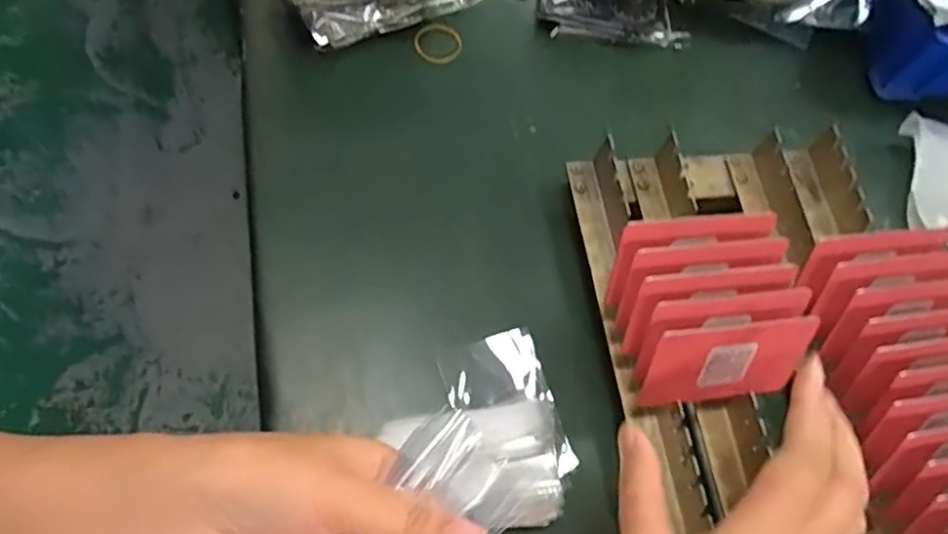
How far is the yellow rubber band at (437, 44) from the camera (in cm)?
45.5
